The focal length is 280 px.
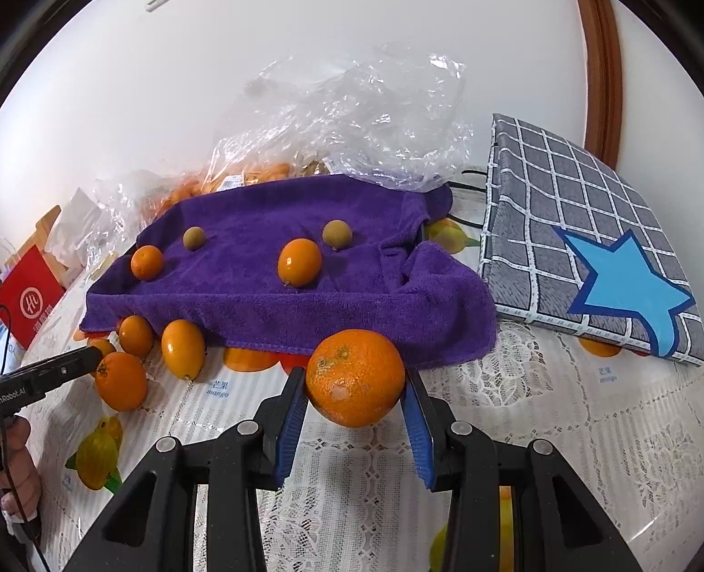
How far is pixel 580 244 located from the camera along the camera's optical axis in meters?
0.184

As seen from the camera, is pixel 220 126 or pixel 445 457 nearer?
pixel 445 457

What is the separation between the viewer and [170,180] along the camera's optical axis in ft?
1.337

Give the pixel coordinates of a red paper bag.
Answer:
(27,303)

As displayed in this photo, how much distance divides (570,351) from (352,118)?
34.9cm

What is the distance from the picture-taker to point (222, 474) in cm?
5.1

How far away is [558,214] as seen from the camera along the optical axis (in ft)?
0.699

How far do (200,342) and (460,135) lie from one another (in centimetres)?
30.6

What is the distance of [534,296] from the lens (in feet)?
0.487

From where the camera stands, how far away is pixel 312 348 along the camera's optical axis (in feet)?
0.529

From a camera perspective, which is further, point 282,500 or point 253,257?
point 253,257

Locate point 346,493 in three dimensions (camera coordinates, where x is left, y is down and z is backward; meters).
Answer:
(0.003, 0.093, -0.101)

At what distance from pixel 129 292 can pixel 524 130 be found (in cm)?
52.3

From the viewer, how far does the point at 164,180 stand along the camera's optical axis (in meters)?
0.400

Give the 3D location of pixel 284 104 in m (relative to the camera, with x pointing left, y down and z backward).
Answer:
(0.107, -0.291, -0.370)

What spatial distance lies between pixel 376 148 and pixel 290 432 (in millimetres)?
313

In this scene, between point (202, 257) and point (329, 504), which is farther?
point (202, 257)

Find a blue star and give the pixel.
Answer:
(598, 248)

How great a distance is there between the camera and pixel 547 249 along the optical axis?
18.6cm
